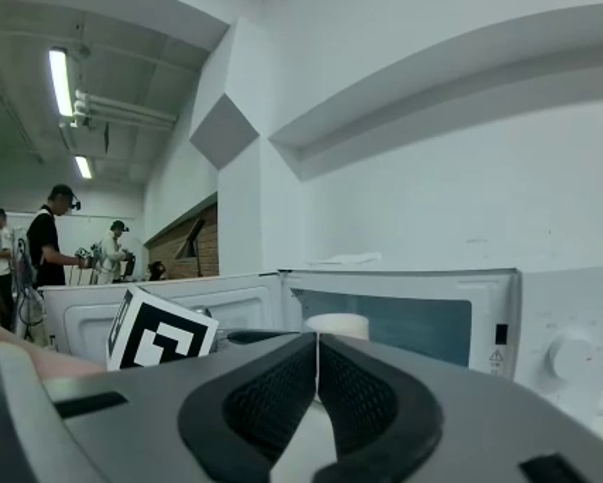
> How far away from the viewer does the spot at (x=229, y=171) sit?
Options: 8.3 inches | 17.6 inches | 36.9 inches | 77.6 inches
36.9 inches
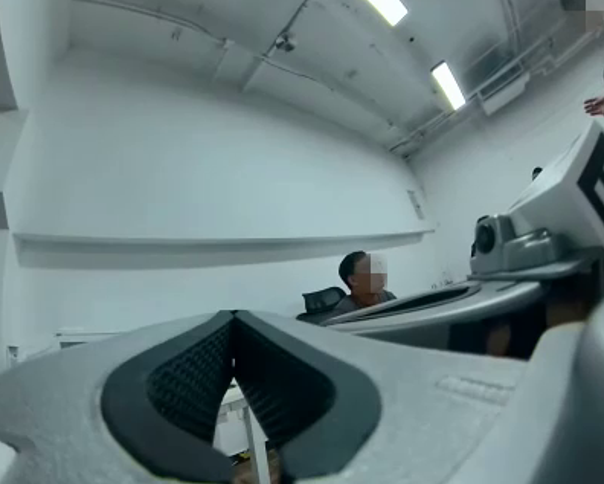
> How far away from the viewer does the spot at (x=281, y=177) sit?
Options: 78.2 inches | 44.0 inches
78.2 inches
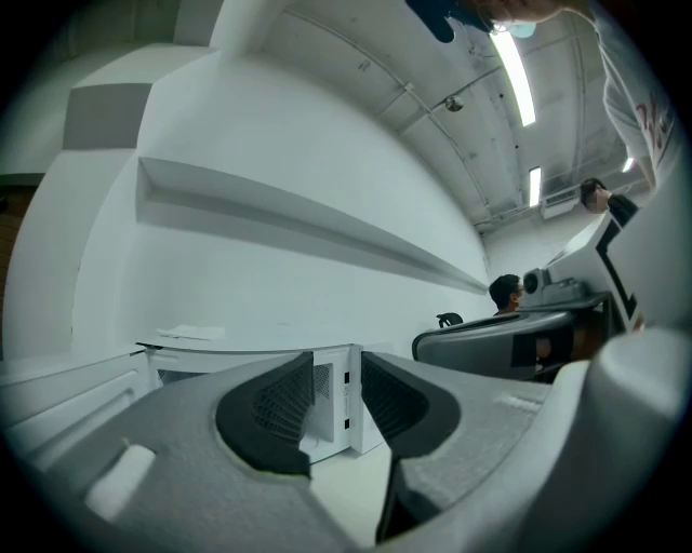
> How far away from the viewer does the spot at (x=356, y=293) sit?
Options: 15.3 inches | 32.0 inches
32.0 inches
